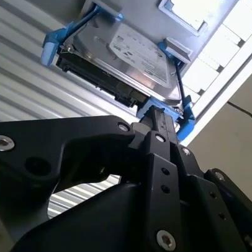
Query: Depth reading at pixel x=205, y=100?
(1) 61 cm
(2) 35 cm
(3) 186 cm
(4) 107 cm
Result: 2
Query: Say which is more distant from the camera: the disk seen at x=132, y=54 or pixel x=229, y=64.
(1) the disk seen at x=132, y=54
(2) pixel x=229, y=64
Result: 2
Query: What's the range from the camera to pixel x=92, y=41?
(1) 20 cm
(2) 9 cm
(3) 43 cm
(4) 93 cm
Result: 1
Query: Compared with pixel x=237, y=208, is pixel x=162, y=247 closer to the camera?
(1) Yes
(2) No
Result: 1
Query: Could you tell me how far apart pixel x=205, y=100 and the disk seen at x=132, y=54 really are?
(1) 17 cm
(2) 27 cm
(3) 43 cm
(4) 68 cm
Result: 1
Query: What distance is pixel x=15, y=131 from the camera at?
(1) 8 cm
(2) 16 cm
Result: 1
